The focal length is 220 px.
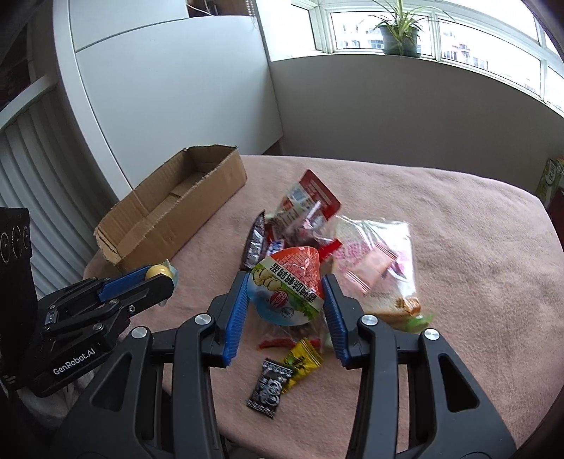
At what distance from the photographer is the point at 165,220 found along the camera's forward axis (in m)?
0.233

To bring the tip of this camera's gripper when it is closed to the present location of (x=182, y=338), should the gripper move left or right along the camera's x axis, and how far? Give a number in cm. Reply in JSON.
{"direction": "left", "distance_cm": 3.7}

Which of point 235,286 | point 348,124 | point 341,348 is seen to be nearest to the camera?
point 341,348

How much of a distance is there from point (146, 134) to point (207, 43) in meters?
0.303

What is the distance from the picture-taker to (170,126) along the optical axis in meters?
0.409

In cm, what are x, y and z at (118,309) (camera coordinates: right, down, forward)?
(-10.2, 5.4, 9.8)

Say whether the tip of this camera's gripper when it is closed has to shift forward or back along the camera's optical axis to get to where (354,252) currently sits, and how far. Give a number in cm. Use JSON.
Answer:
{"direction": "forward", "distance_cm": 4.6}

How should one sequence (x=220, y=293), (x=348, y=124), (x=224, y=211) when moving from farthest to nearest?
(x=348, y=124)
(x=224, y=211)
(x=220, y=293)

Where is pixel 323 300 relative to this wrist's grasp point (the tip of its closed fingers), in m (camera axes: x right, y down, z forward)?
(0.020, 0.004, -0.023)

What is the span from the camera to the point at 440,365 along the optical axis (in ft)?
0.163

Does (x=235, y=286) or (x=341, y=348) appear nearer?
(x=341, y=348)

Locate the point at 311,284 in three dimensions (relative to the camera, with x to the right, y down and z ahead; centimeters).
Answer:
(1.5, 3.2, 11.1)

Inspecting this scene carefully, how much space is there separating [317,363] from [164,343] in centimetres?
13.2

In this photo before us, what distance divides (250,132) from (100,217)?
0.519 meters

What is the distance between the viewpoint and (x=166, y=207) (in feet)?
1.191

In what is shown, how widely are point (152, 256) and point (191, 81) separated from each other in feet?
1.422

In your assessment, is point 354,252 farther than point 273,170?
No

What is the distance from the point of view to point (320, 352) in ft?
0.509

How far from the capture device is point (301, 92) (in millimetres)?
666

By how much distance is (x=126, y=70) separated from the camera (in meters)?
0.261

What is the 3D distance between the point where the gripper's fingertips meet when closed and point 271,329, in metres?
0.082

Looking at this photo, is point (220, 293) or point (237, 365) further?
point (220, 293)

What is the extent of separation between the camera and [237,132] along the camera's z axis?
1.994ft

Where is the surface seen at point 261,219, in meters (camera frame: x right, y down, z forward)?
(-0.024, -0.005, 0.247)

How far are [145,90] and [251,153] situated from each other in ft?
1.359

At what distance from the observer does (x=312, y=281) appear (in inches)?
4.44

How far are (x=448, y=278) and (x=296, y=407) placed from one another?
18.7 centimetres
